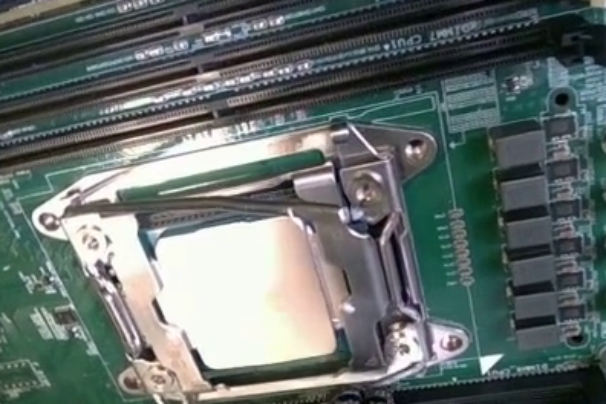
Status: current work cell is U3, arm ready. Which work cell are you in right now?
I'm in work cell U3.
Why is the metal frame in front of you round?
The metal frame isn't round; it's roughly rectangular.
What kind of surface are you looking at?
I'm looking at a green circuit board.
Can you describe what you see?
I see a shiny metal-topped processor held in a metal frame with a lever, with long dark slots above it and a column of grey blocks to the right.
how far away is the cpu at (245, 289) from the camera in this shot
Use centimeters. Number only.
15.1
